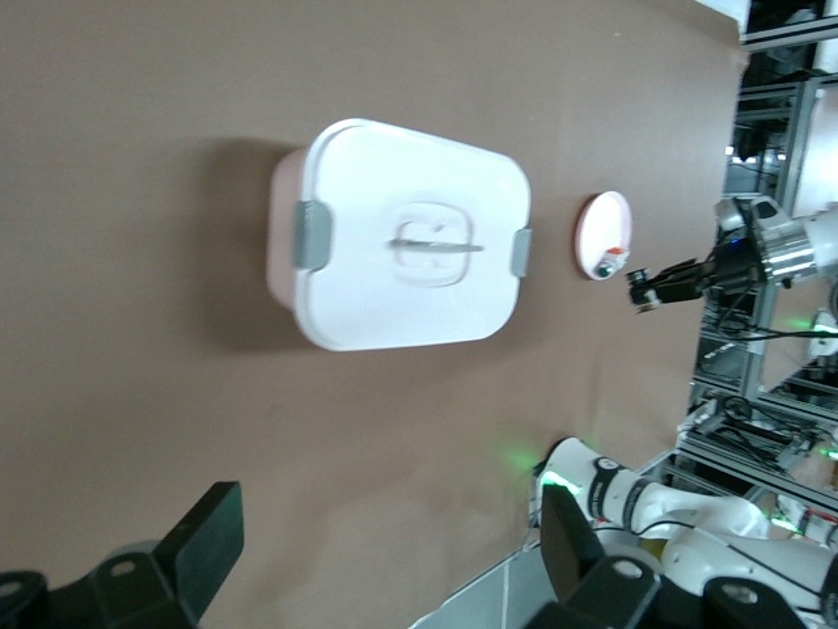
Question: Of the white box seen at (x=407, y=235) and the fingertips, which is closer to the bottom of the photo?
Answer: the fingertips

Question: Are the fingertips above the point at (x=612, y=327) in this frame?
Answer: no

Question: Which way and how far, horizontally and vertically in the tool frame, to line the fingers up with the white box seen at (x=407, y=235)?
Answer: left by 1 centimetre; up by 12 centimetres

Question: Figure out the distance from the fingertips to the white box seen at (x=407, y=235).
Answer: roughly 43 centimetres

